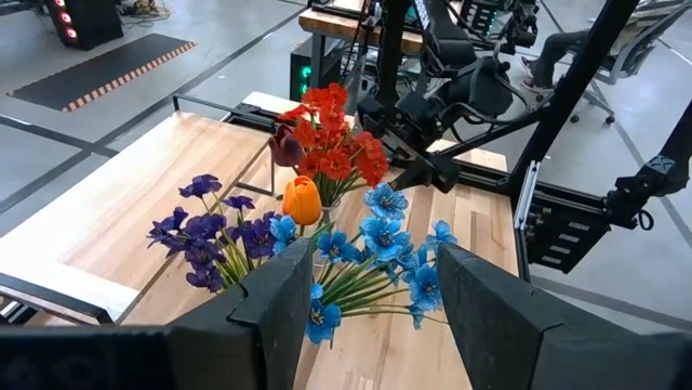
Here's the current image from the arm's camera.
> How far from the camera would you say point (513, 255) is? Round it. Reply in plain English.
About 71 cm from the camera.
> Can you tell how far point (559, 139) is from the camera? Round it. Reply in plain English.
295 cm.
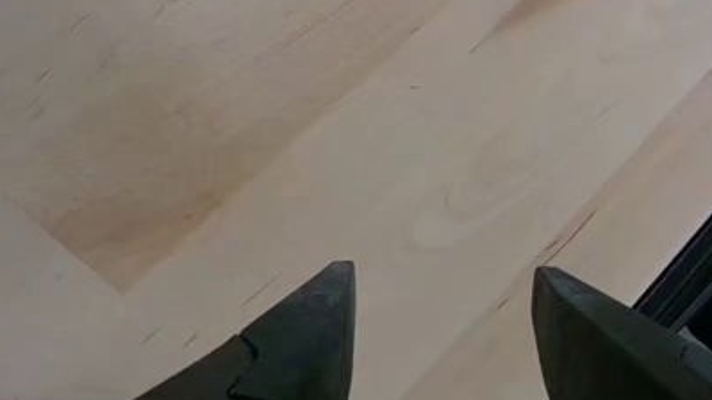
> How far from the camera would you say point (202, 304) is? Round it. Reply in plain English.
About 16 cm from the camera.
> Can you tell how far point (564, 20) is from the camera? Round it. Reply in plain English.
19 cm.
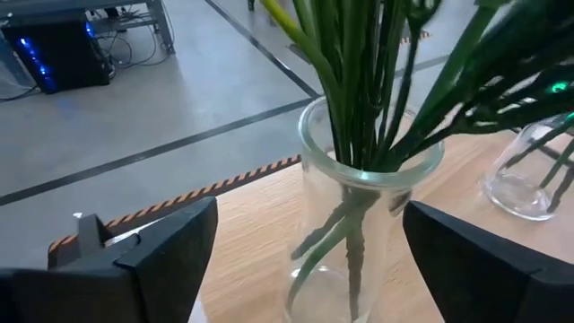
> How far from the camera would you say point (291, 93) is? Round it. Reply in plain English.
About 221 cm from the camera.
> Can you tell how far point (297, 104) is from the camera? Round it. Reply in plain English.
211 cm.
